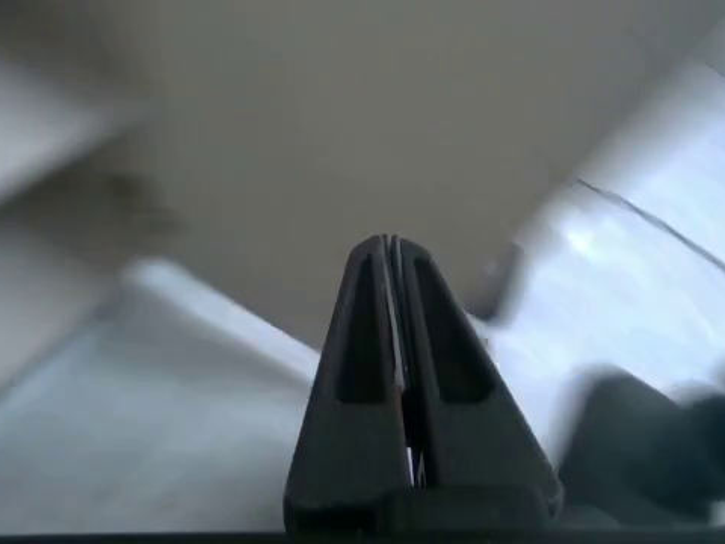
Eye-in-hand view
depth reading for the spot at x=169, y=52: 43.3 cm
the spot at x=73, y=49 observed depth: 49.5 cm
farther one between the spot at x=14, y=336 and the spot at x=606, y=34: The spot at x=14, y=336
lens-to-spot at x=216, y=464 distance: 71.3 cm
